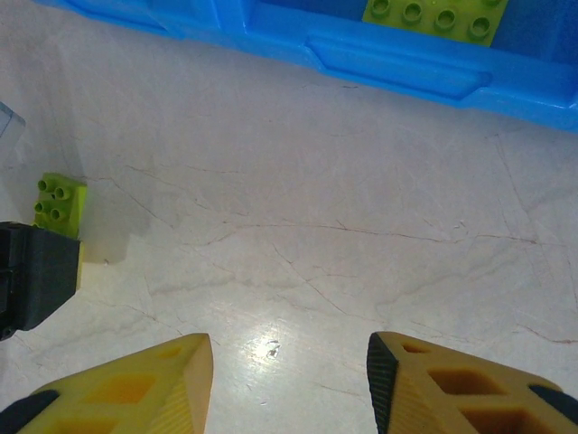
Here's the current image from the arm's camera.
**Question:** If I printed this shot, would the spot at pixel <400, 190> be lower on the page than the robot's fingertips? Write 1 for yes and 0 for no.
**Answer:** 0

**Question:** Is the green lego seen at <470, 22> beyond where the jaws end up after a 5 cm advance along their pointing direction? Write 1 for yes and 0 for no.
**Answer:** 1

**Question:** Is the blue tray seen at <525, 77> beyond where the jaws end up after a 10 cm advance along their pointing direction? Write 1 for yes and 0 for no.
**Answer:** 0

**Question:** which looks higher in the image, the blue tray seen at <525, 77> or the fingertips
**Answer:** The blue tray seen at <525, 77>

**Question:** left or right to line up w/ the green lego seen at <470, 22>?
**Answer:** Right

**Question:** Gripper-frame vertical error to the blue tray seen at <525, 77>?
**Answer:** 6.2 cm up

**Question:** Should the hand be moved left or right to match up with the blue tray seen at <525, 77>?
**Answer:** Right

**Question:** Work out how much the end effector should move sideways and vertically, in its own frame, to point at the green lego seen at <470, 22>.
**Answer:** 8.5 cm to the right, then 8.2 cm up

